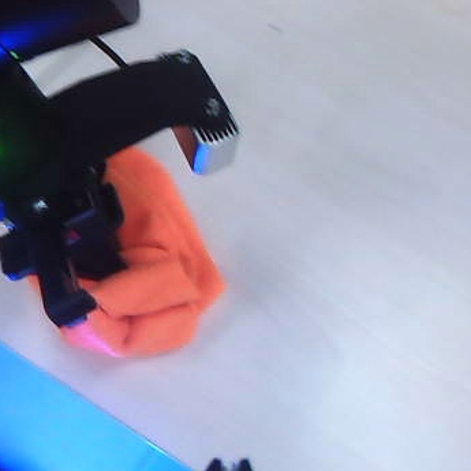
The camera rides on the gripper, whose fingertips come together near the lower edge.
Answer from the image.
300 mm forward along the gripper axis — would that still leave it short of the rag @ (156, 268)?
no
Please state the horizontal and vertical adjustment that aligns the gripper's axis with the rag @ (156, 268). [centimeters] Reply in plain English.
To center the rag @ (156, 268) on the tool axis, the gripper moves 6 cm to the left and 11 cm down.
